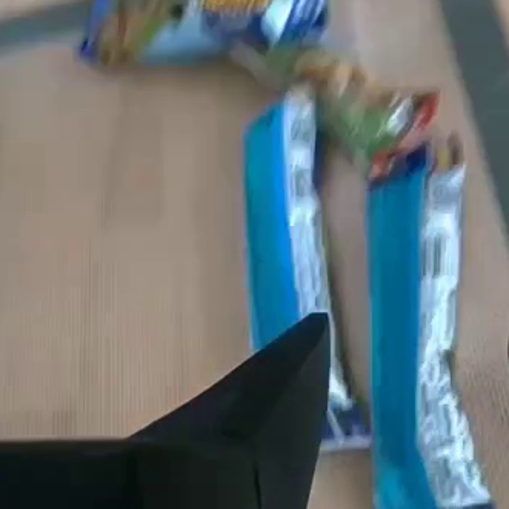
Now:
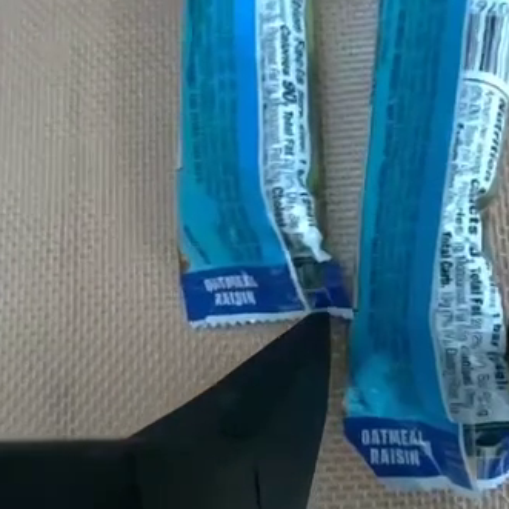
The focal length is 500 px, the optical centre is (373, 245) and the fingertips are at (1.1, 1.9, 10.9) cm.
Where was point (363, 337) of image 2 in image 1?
[380, 458]
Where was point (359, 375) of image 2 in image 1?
[380, 484]
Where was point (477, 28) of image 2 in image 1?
[429, 249]
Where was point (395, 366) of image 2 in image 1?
[403, 475]
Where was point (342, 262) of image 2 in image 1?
[362, 405]
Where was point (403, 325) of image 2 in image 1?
[403, 446]
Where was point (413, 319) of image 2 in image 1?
[408, 442]
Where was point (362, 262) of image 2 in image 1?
[374, 407]
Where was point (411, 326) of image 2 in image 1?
[408, 447]
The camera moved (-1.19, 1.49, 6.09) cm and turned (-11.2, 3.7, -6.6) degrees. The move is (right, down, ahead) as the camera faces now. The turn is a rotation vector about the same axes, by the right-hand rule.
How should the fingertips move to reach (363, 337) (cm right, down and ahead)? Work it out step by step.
Match in image 1: (380, 458)
Lens distortion: small
With the camera's turn undone = (380, 458) rotated by (11.2, -3.7, 6.6) degrees = (330, 348)
Shift in x = 330 - 363 = -33 px
Pixels from centre = 330 - 373 = -43 px
Depth = (focal length * move right - pixels from centre * move ahead) / shift = (500 * (-1.19) - (-43) * 6.09) / (-33) = (-595 - (-261.87)) / (-33) = -333.13 / (-33) = 10.1 cm
Right of the camera = (x - centre x) * depth / focal length = (363 - 373) * 10.1 / 500 = -0.2 cm
Down from the camera = (y - centre y) * depth / focal length = (337 - 245) * 10.1 / 500 = 1.9 cm
From the fingertips = (right, down, depth) - fingertips = (-0.2, 1.9, 10.1) - (1.1, 1.9, 10.9) = (-1.3, 0.0, -0.8) cm
Would closing now pinch that exact spot? yes
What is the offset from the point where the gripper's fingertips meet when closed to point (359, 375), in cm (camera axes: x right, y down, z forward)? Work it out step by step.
Match in image 1: (380, 484)
Lens distortion: small
With the camera's turn undone = (380, 484) rotated by (11.2, -3.7, 6.6) degrees = (328, 371)
Shift in x = 328 - 359 = -31 px
Pixels from centre = 328 - 373 = -45 px
Depth = (focal length * move right - pixels from centre * move ahead) / shift = (500 * (-1.19) - (-45) * 6.09) / (-31) = (-595 - (-274.05)) / (-31) = -320.95 / (-31) = 10.4 cm
Right of the camera = (x - centre x) * depth / focal length = (359 - 373) * 10.4 / 500 = -0.3 cm
Down from the camera = (y - centre y) * depth / focal length = (375 - 245) * 10.4 / 500 = 2.7 cm
From the fingertips = (right, down, depth) - fingertips = (-0.3, 2.7, 10.4) - (1.1, 1.9, 10.9) = (-1.4, 0.8, -0.5) cm
Would closing now pinch that exact spot? yes
